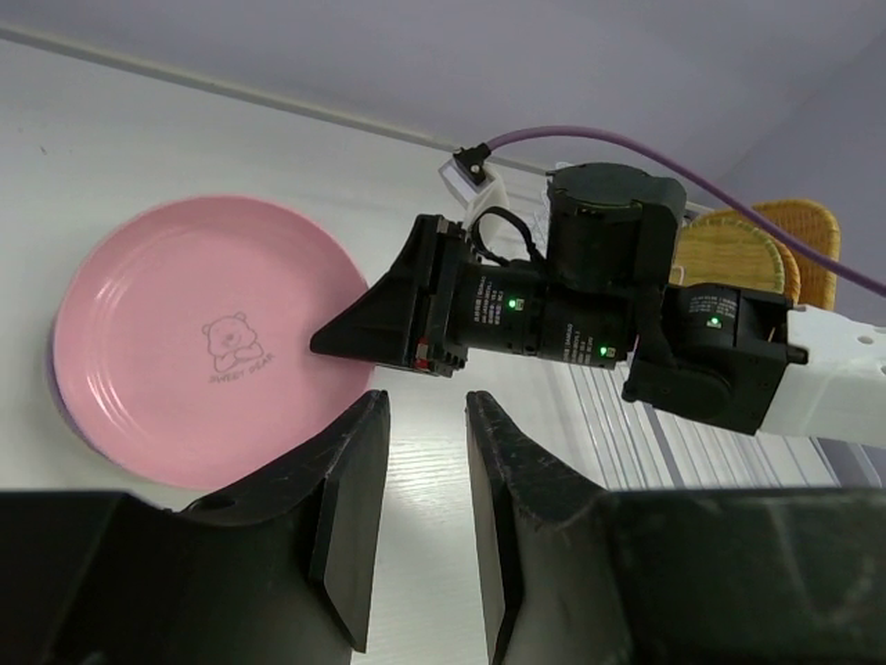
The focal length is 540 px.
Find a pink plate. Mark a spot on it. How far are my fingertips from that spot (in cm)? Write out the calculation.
Where the fingertips would meet: at (425, 399), depth ~ 14.9 cm
Pink plate: at (188, 374), depth ~ 39.2 cm
Forward = object depth - fingertip depth = 39.2 - 14.9 = 24.3 cm
Right of the fingertips ~ -18.2 cm
Down from the fingertips ~ 0.9 cm
Distance = sqrt(forward**2 + right**2 + down**2) = sqrt(24.3**2 + (-18.2)**2 + 0.9**2) = 30.4 cm
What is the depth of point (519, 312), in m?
0.317
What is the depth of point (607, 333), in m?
0.304
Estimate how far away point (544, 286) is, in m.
0.314
